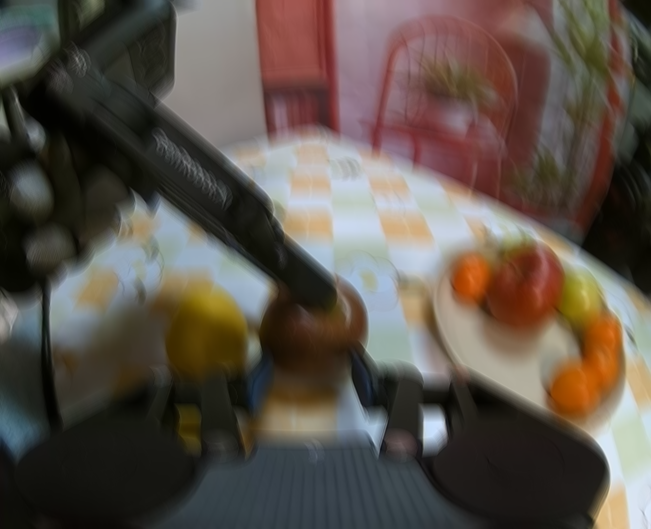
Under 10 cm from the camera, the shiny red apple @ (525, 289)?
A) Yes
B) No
B)
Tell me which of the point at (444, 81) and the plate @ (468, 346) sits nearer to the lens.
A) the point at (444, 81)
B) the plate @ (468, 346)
B)
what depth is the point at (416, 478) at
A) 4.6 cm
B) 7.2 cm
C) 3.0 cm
A)
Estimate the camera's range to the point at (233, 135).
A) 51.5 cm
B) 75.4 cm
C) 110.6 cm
C)
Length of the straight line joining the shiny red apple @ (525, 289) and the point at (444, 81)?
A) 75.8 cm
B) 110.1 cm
A)
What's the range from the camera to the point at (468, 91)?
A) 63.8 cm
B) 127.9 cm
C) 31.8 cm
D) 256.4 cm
A)
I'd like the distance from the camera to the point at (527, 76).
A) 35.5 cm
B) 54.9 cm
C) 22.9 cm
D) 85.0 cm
B)
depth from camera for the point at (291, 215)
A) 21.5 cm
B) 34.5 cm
B)
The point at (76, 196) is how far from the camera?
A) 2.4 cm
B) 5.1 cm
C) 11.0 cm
C)
